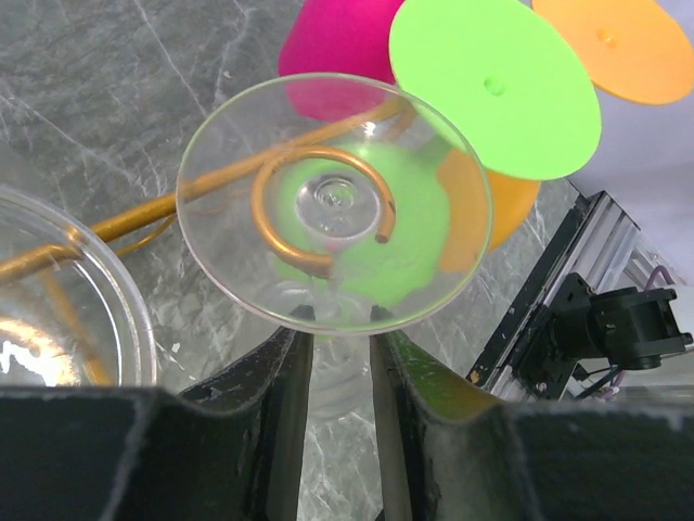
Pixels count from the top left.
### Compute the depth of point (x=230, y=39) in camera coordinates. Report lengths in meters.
Estimated at 0.511m.

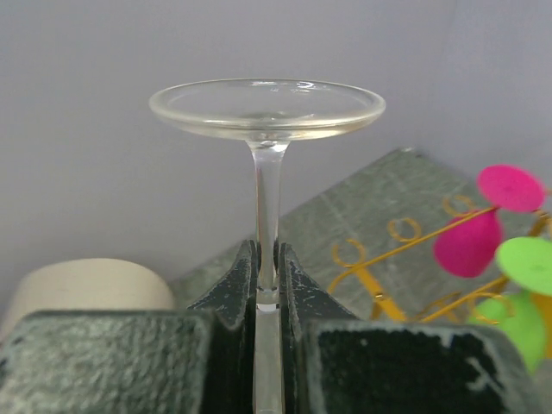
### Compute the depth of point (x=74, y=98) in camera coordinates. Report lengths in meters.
Estimated at 0.430m.

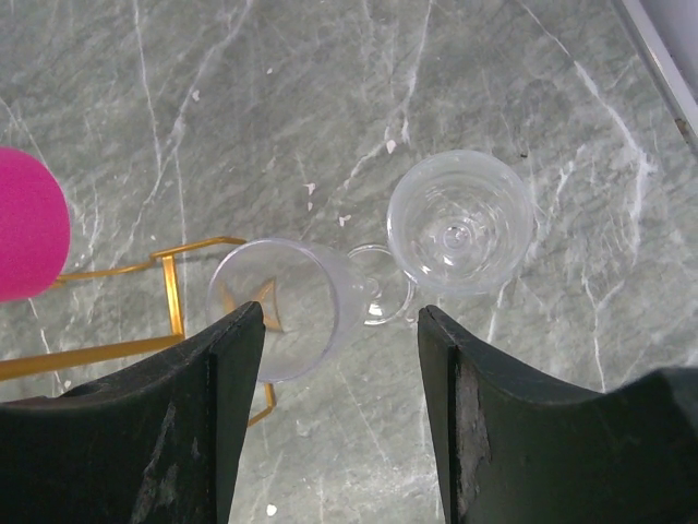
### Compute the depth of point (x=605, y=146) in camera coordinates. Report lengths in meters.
Estimated at 0.324m.

